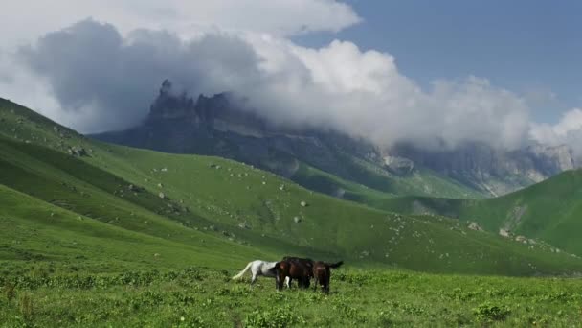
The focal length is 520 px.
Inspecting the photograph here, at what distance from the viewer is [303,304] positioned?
2875cm

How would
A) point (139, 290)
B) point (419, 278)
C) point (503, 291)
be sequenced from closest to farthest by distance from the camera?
point (139, 290) → point (503, 291) → point (419, 278)

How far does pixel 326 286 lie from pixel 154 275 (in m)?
16.5

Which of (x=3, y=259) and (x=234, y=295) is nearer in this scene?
(x=234, y=295)

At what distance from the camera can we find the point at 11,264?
52.0 m

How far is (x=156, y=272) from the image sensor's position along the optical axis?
49188 mm

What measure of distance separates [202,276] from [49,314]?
2201cm

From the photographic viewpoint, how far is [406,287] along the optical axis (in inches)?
1740

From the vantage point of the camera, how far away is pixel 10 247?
222 ft

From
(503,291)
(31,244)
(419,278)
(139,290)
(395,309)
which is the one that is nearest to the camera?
(395,309)

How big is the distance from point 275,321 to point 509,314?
13783mm

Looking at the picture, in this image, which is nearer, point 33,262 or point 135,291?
point 135,291

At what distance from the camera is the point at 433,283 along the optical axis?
46031 mm

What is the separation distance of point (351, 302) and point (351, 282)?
1769 cm

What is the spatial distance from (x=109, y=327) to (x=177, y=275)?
25481 mm

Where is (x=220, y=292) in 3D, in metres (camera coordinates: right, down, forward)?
(-4.37, 7.99, 32.53)

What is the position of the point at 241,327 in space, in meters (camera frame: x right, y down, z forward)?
(-2.13, 7.04, 22.59)

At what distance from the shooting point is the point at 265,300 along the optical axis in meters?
29.9

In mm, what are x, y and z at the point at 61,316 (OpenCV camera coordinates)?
(-10338, 6841, 23625)

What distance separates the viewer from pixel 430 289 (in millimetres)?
43438

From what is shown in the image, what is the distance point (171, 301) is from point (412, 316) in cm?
1249

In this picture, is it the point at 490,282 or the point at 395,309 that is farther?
the point at 490,282

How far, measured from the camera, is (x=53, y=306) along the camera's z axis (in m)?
24.8
